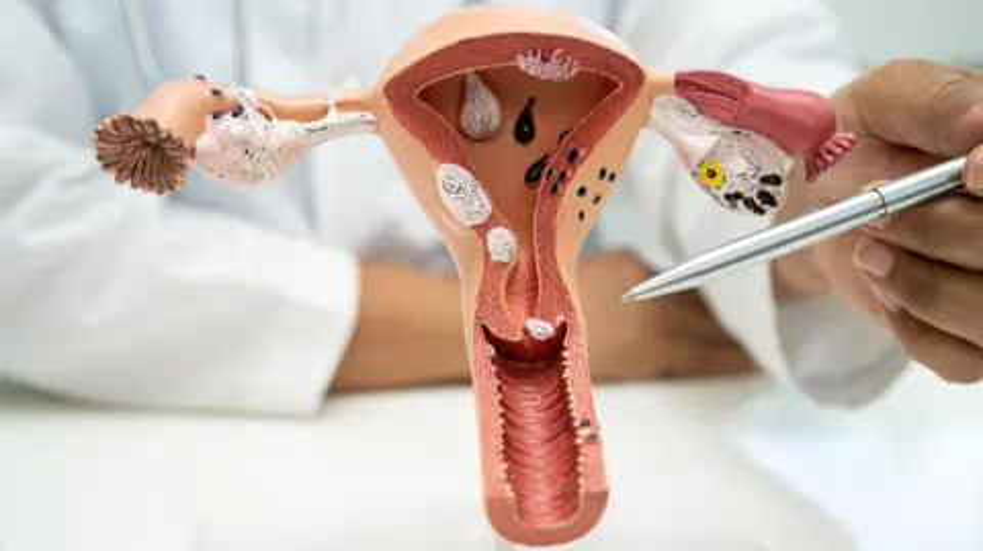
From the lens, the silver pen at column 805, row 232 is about 485 mm away.
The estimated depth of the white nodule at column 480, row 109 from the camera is 514 mm.
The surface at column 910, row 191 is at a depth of 509 mm.
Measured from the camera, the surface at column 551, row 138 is 520 mm away.
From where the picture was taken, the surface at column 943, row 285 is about 591 mm away.
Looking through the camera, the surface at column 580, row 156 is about 516 mm away.
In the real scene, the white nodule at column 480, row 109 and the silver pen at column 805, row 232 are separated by 109 mm, point to point.
